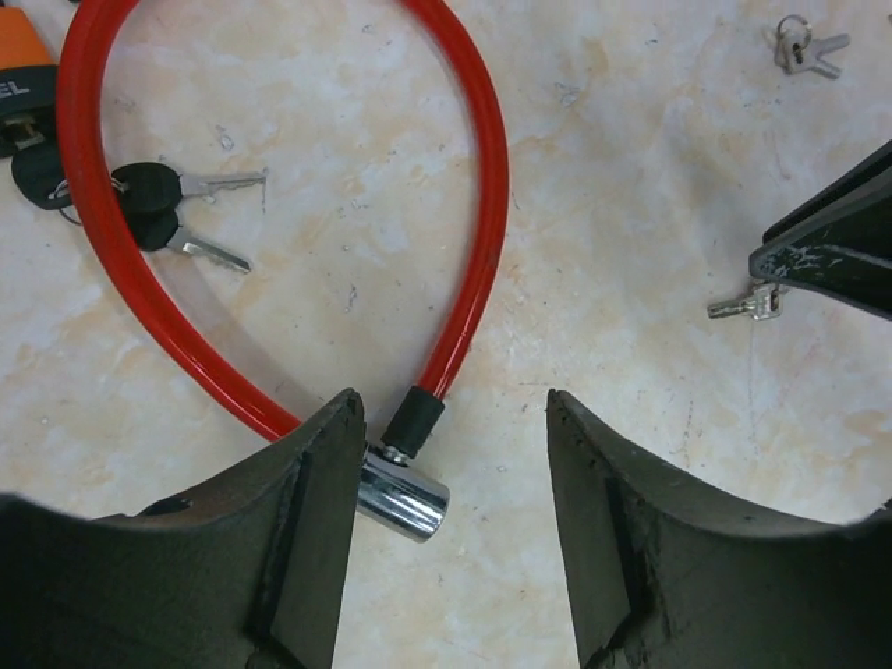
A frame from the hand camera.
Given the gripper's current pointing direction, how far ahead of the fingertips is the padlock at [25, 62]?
11 cm
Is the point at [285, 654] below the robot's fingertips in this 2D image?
Yes
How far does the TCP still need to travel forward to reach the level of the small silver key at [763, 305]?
11 cm
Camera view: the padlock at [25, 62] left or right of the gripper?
Left
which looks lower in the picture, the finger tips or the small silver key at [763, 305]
The finger tips
